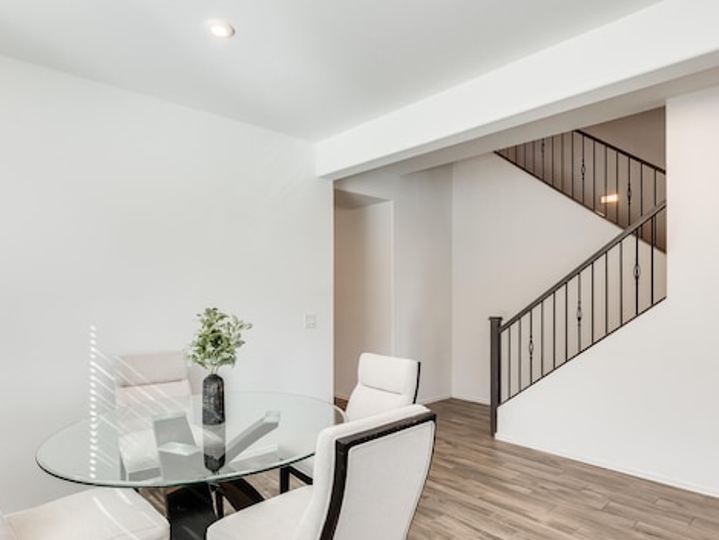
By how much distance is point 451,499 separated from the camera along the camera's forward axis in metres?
2.95

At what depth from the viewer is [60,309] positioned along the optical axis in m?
2.83

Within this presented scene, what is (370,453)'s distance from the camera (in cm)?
131

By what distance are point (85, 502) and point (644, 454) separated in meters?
3.57

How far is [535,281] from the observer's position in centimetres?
518

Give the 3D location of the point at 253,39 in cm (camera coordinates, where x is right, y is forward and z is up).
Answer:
(-58, 258, 125)

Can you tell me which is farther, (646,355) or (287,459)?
(646,355)

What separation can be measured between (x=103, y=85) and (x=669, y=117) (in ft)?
12.9

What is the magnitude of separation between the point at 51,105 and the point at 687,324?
4.41 metres

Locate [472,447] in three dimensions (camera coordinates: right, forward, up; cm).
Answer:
(98, 398, -154)

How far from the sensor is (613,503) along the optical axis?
2.92 meters

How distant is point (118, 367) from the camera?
2.97 m

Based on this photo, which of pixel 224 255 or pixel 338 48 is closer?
pixel 338 48

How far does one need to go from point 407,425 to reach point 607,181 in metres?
5.02

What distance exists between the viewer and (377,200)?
5.30m

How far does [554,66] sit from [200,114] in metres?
2.46

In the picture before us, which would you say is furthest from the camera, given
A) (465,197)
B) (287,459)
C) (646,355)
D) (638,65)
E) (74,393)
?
(465,197)

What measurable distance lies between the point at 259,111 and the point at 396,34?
1.38m

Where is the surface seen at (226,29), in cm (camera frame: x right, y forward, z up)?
(-70, 247, 124)

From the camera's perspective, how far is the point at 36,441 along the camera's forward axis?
2.69 m

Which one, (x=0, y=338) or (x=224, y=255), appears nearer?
(x=0, y=338)

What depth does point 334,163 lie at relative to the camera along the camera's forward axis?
162 inches

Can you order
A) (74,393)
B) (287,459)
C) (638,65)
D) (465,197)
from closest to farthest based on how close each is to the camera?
(287,459) < (638,65) < (74,393) < (465,197)
